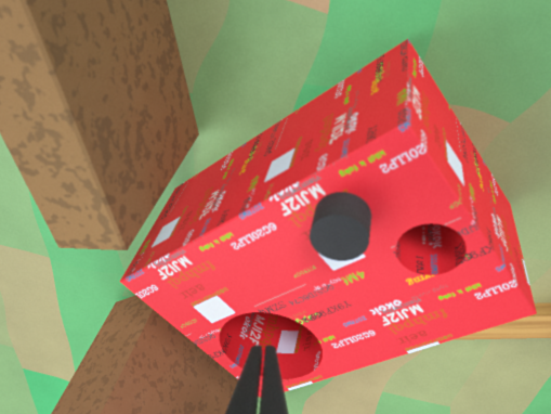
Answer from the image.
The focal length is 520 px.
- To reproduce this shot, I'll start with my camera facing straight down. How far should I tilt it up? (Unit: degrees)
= 39
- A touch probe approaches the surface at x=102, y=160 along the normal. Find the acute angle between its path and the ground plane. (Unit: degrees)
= 0
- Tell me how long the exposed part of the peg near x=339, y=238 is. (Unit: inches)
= 0.4
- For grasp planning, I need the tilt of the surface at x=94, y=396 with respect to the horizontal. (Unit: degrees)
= 90
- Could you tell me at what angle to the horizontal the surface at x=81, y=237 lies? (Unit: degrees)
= 0
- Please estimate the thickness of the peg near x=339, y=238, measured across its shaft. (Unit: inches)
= 0.7
